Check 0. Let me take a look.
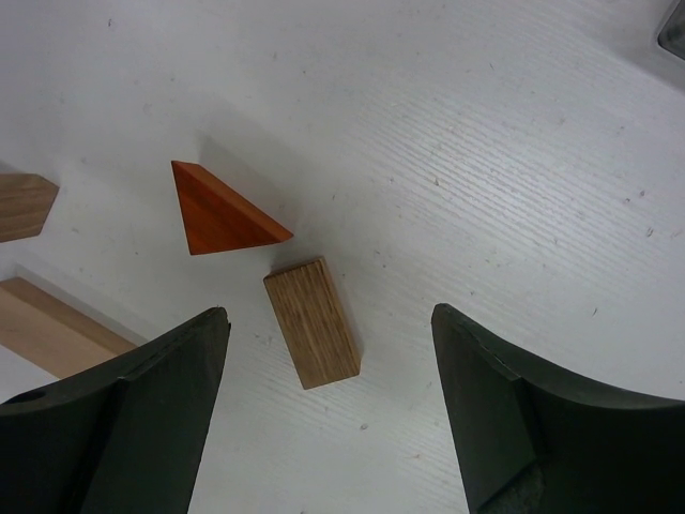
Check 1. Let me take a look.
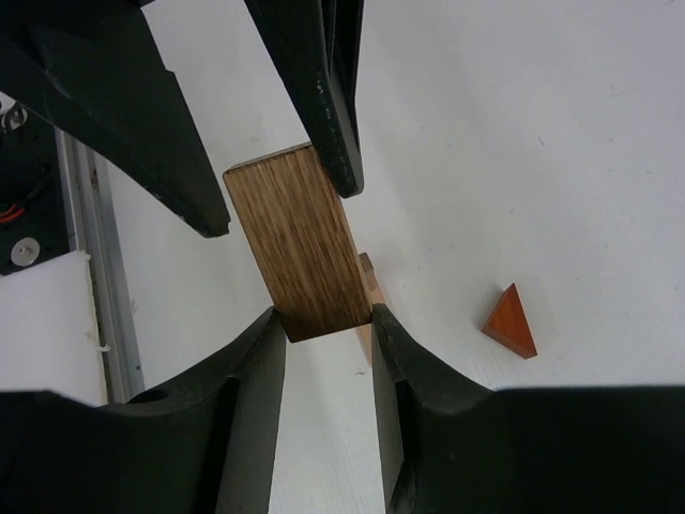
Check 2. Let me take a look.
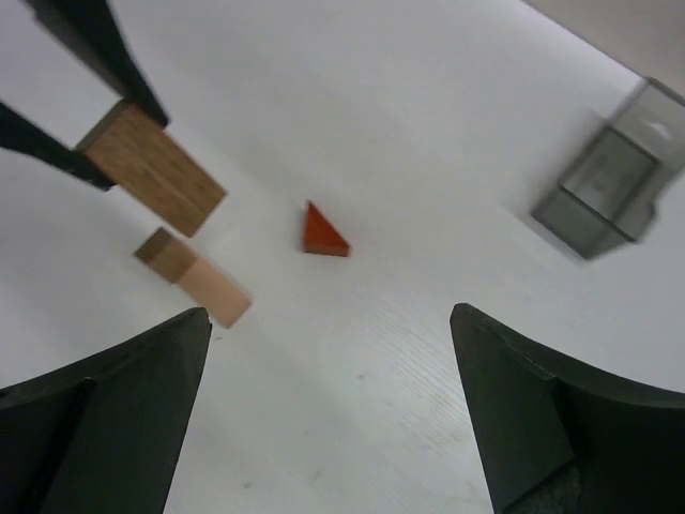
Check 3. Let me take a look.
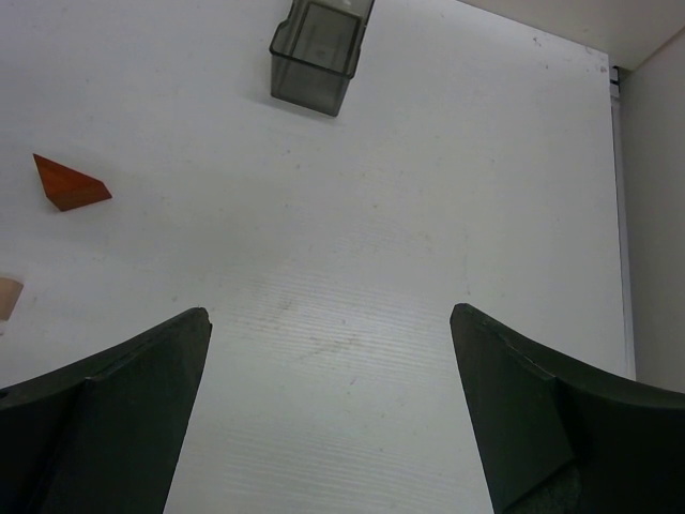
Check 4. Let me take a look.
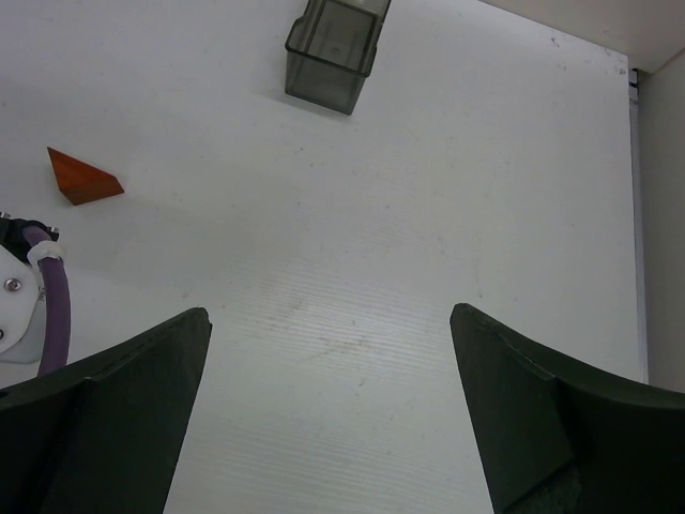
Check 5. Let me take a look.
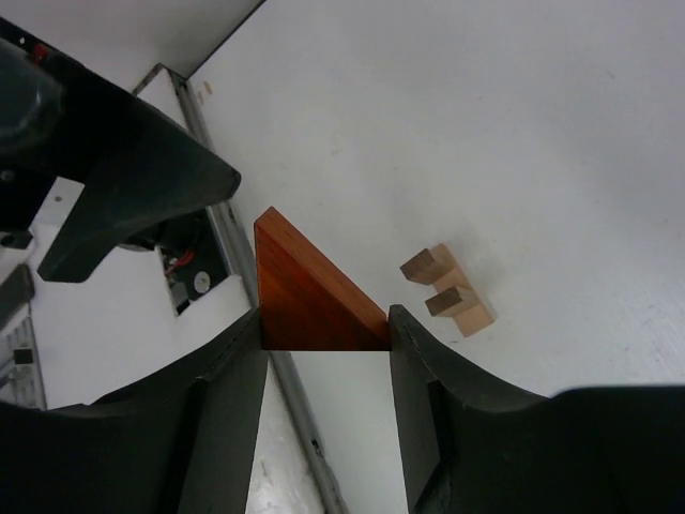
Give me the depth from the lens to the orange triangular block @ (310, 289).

13.0 centimetres

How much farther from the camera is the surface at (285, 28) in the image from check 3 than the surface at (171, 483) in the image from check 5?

33.9 centimetres

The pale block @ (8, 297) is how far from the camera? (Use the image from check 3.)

31.5 centimetres

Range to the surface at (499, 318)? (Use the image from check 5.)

39.2 centimetres

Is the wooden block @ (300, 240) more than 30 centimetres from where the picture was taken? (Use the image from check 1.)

No

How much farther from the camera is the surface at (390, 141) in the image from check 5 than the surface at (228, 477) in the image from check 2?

14.0 centimetres

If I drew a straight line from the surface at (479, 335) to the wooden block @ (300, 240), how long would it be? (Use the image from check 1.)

26.6 centimetres

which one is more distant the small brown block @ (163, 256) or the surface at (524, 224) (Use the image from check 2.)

The surface at (524, 224)

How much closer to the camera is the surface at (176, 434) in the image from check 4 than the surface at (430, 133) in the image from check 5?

33.1 centimetres

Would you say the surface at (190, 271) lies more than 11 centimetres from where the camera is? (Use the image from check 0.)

Yes

